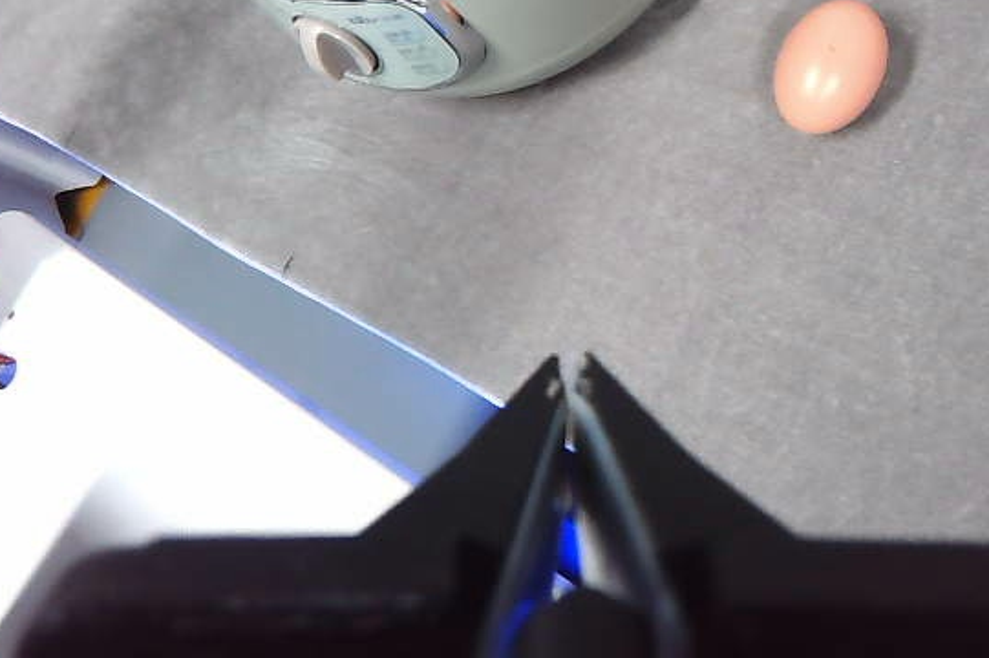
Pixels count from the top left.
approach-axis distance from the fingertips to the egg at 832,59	22.2 centimeters
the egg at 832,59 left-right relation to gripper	right
